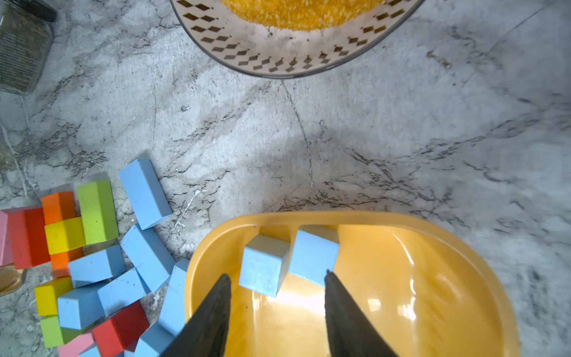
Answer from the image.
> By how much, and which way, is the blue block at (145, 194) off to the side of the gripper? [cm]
Just about 13.2 centimetres to the left.
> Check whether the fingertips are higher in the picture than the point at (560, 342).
Yes.
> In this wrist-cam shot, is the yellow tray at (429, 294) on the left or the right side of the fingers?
For the yellow tray at (429, 294), it's right.
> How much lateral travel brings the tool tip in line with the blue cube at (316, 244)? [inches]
That's 1.0 inches to the right.
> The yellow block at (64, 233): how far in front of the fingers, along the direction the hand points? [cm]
Approximately 9.3 centimetres.
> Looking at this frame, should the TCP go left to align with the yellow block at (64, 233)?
yes
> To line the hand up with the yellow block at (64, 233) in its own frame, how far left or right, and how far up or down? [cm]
Move the gripper 22.2 centimetres to the left and 5.6 centimetres down.
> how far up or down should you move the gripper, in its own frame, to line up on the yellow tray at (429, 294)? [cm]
The up/down move of the end effector in its own frame that lines it up with the yellow tray at (429, 294) is 4.3 centimetres down.
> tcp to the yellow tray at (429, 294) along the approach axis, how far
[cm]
2.6 centimetres along the approach axis.
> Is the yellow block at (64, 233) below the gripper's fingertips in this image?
No.
